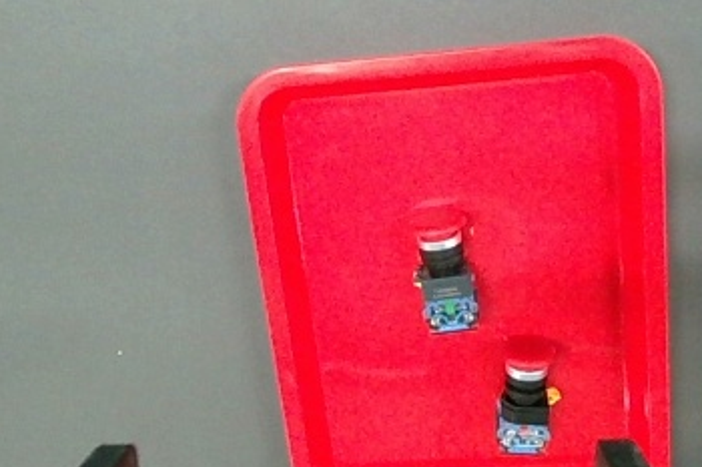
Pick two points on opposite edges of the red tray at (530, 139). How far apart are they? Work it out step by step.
Actual size ≈ 26.8 cm
Edge pixels: (268, 307), (665, 268)
Apparent size = sqrt((665 - 268)^2 + (307 - 268)^2) = 399 px
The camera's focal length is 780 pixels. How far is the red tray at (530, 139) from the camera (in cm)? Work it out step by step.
Depth = focal length * actual size / apparent size = 780 * 26.8 / 399 = 52.4 cm
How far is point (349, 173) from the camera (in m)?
0.527
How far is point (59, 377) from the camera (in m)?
0.582
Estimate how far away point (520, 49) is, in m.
0.482
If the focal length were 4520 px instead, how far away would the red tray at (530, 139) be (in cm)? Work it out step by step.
Depth = focal length * actual size / apparent size = 4520 * 26.8 / 399 = 303.6 cm
